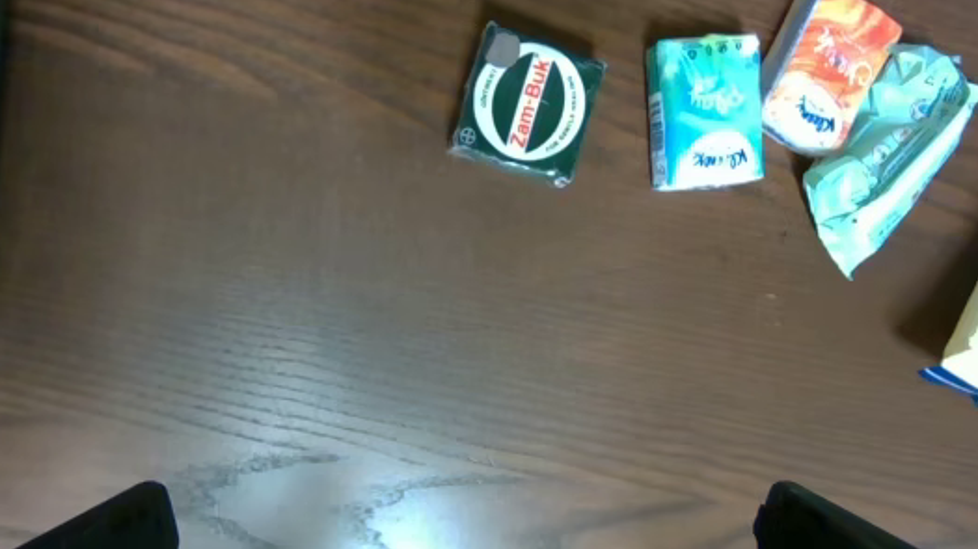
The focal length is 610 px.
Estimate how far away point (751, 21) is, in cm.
32.6
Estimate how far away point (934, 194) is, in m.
0.354
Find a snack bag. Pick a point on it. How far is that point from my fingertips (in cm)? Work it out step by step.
Where the fingertips would meet: pixel (454, 518), depth ≈ 9.5 cm
Snack bag: pixel (839, 34), depth ≈ 30.3 cm
Forward = object depth - fingertip depth = 30.3 - 9.5 = 20.8 cm
Right of the fingertips ≈ 19.3 cm
Down from the fingertips ≈ -17.1 cm
Straight-line distance = sqrt(forward^2 + right^2 + down^2) = sqrt(20.8^2 + 19.3^2 + (-17.1)^2) = 33.1 cm
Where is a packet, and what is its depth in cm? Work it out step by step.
Location: (703, 69)
Opposite edges: (702, 38), (708, 187)
Size in pixels = sqrt((708 - 702)^2 + (187 - 38)^2) = 149 px
Real size ≈ 7.3 cm
Depth = focal length * real size / size in pixels = 610 * 7.3 / 149 = 29.9 cm
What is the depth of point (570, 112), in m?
0.296
